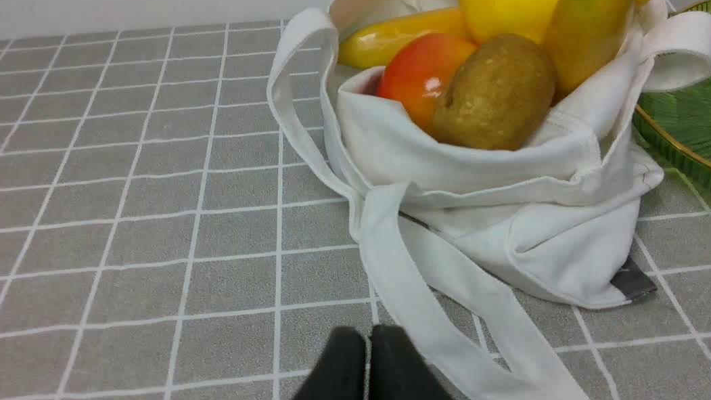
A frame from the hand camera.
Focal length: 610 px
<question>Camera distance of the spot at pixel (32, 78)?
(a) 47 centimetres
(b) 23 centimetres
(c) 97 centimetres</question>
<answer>(a)</answer>
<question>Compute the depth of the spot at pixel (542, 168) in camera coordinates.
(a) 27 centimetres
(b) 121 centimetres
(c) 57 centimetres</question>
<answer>(a)</answer>
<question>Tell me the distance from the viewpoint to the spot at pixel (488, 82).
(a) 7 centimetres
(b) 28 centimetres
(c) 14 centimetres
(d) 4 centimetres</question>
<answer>(b)</answer>
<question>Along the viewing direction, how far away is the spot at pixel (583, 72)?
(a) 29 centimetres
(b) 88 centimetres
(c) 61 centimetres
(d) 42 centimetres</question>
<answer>(a)</answer>
